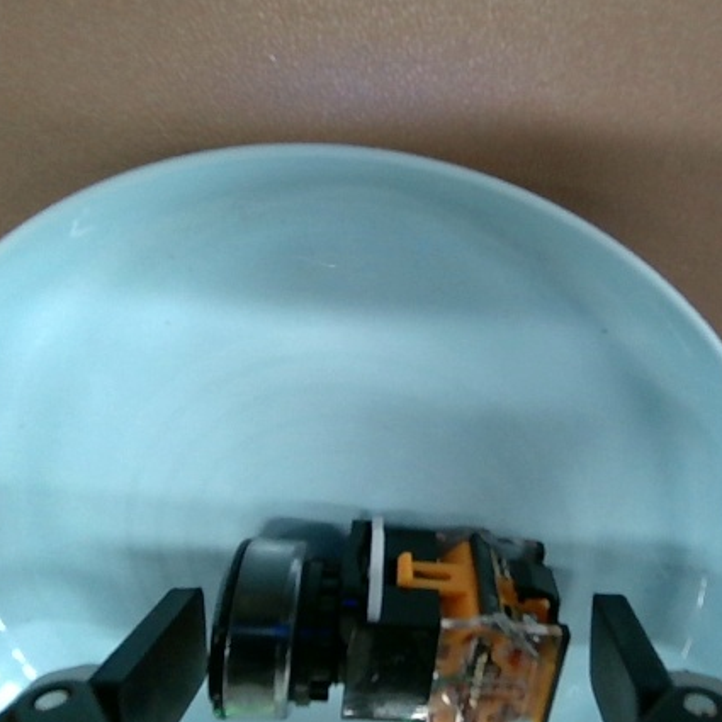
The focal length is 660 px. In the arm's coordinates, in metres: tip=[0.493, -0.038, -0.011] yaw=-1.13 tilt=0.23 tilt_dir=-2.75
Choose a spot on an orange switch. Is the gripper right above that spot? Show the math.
Orange switch: pixel (393, 639)
Spot straight below the gripper: (404, 609)
Offset right in the image ≈ 0.000 m
Offset up in the image ≈ 0.022 m (as if seen from straight overhead; perspective puts the point's pixel below the landing spot)
Image right, in the arm's axes = (cos(yaw), sin(yaw)) = (cos(-1.13), sin(-1.13)) = (0.427, -0.904)
Image up, in the arm's axes = (-sin(yaw), cos(yaw)) = (0.904, 0.427)
Move = offset right * image right + offset up * image up = 0.000 * (0.427, -0.904) + 0.022 * (0.904, 0.427) = (0.020, 0.009) m
Target = tip + move = (0.493, -0.038) + (0.020, 0.009) = (0.513, -0.029) m
Length of the move = sqrt(0.020^2 + 0.009^2) = 0.022 m
Lined up (within 0.02 m)? 0.022 >= 0.02, so no
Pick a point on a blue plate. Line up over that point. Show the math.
Blue plate: pixel (104, 384)
Spot straight below the gripper: (404, 609)
Offset right in the image ≈ -0.061 m
Offset up in the image ≈ 0.063 m
Image right, in the arm's axes = (cos(yaw), sin(yaw)) = (cos(-1.13), sin(-1.13)) = (0.427, -0.904)
Image up, in the arm's axes = (-sin(yaw), cos(yaw)) = (0.904, 0.427)
Move = offset right * image right + offset up * image up = -0.061 * (0.427, -0.904) + 0.063 * (0.904, 0.427) = (0.031, 0.082) m
Target = tip + move = (0.493, -0.038) + (0.031, 0.082) = (0.524, 0.044) m
Length of the move = sqrt(0.031^2 + 0.082^2) = 0.088 m
Lined up to begin with (within 0.02 m)? 0.088 >= 0.02, so no
